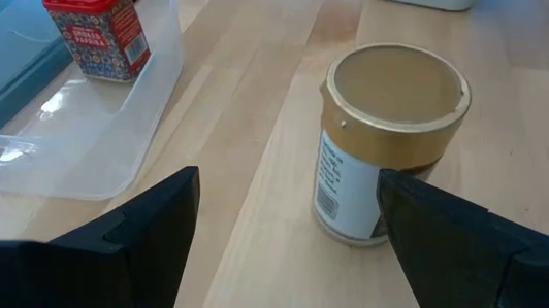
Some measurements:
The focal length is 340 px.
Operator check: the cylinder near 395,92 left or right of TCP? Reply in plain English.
To reach the cylinder near 395,92, the hand has to go right.
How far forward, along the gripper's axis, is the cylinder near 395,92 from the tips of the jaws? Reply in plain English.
The axial distance from the jaws to the cylinder near 395,92 is 0.043 m.
